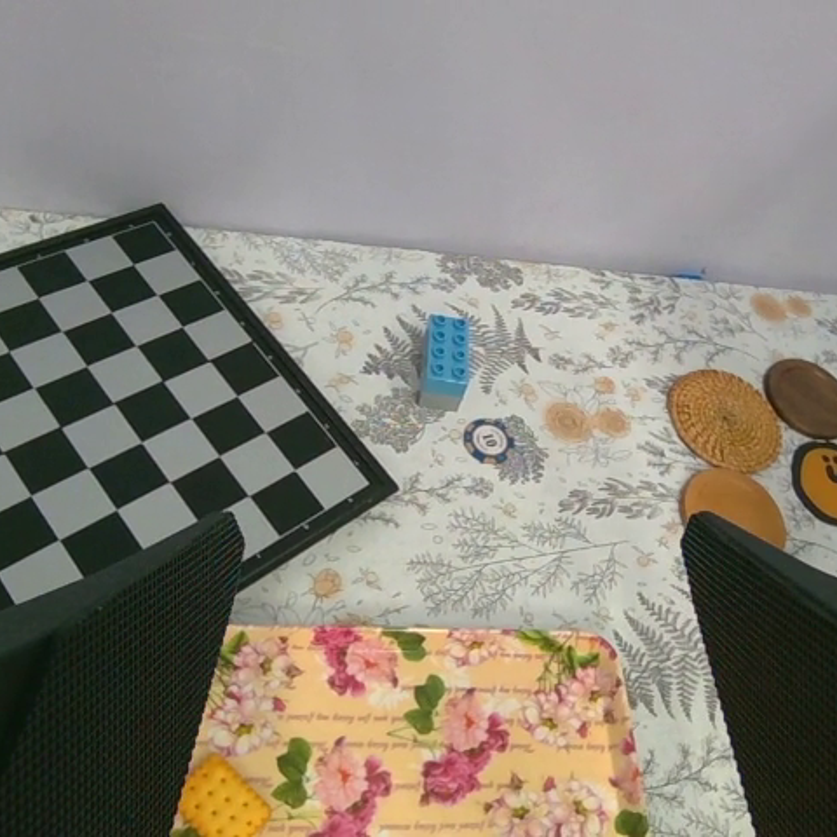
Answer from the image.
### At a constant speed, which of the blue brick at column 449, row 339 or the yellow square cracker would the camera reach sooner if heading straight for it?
The yellow square cracker.

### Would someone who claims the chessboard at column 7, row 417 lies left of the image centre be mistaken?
No.

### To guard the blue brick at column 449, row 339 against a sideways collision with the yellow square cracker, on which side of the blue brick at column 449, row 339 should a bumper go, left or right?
Left.

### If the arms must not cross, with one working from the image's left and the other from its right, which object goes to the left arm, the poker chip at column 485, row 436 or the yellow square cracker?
The yellow square cracker.

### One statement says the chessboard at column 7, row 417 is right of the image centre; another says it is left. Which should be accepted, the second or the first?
The second.

